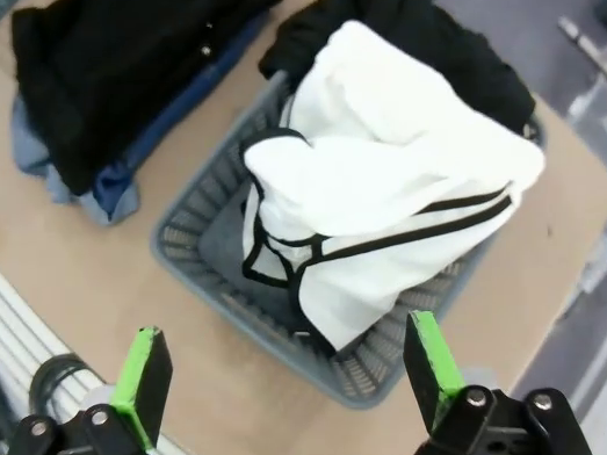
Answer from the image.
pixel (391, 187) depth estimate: 12.0 inches
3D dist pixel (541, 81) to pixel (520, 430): 68.8 inches
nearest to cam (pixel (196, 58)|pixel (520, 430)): pixel (520, 430)
